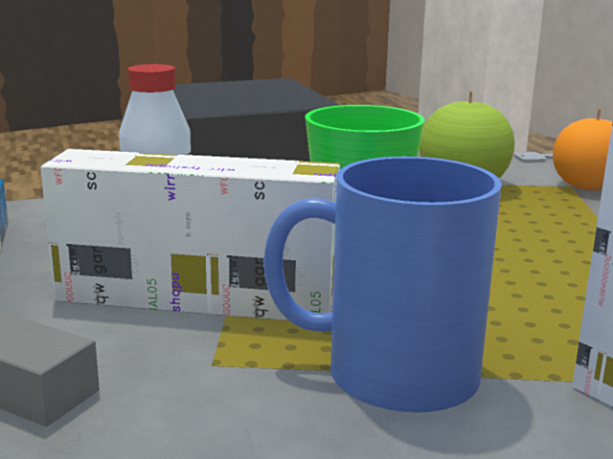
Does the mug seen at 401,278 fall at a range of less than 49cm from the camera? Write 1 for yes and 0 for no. 1
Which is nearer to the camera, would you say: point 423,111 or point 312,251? point 312,251
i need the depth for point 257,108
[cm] 183.4
